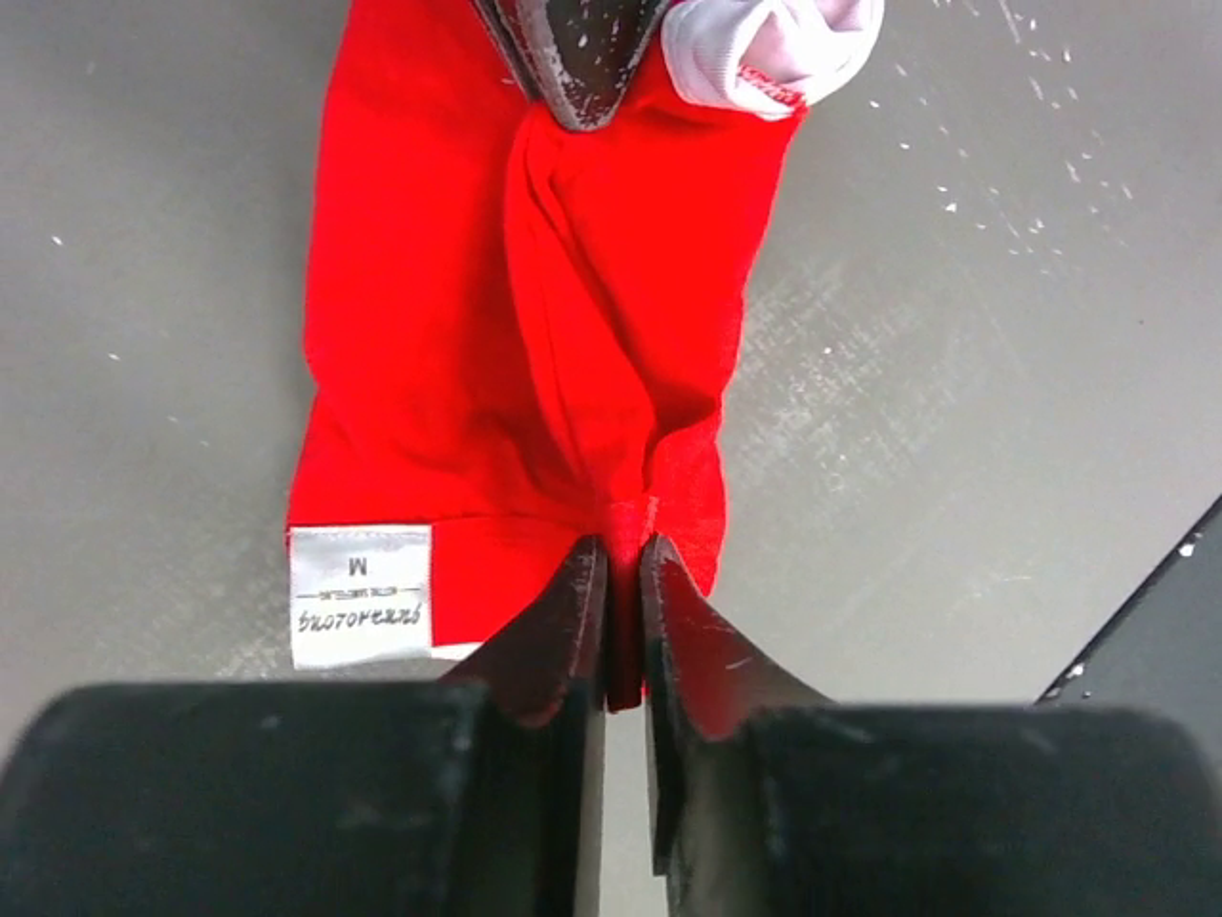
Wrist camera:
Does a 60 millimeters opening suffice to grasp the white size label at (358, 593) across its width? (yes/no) Yes
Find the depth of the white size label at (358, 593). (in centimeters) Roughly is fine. Approximately 18 centimeters.
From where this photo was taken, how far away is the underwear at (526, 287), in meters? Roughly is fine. The underwear at (526, 287) sits about 0.15 meters away.
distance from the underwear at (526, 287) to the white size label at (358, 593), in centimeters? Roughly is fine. I get 8 centimeters.
